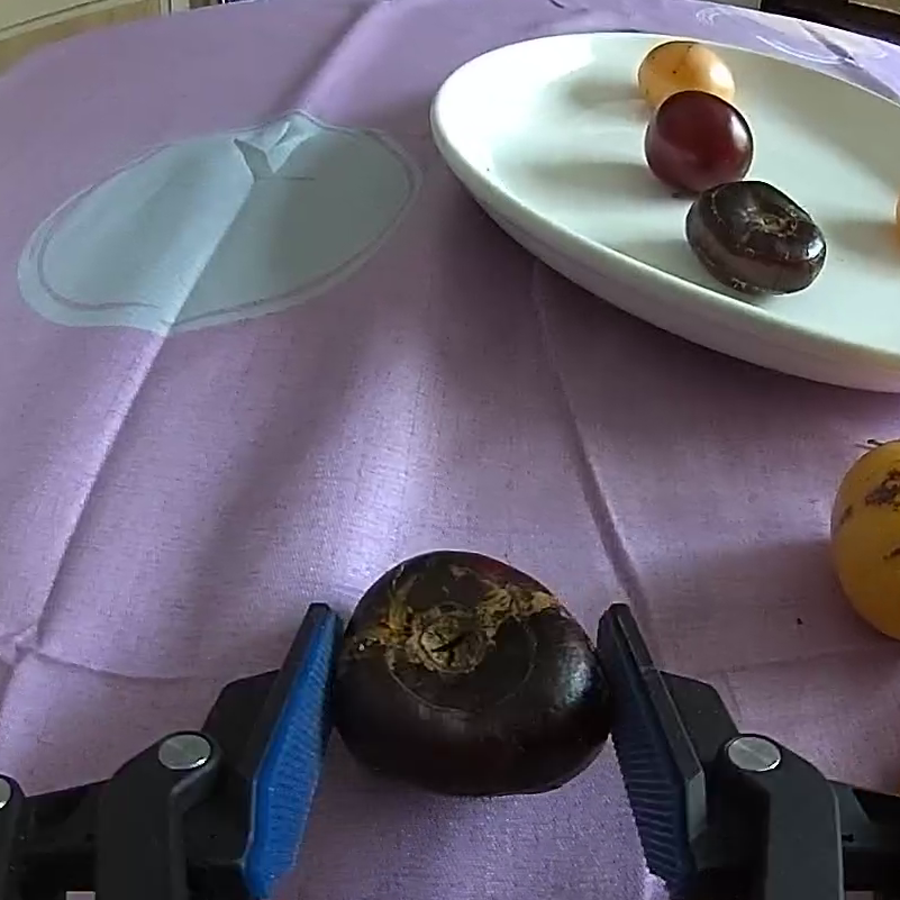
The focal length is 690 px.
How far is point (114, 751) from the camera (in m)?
0.112
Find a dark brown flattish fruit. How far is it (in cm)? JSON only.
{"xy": [473, 692], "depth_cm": 10.1}
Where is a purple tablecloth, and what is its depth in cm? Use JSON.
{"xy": [76, 491], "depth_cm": 15.4}
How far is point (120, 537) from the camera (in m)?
0.146
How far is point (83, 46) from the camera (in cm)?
45.0
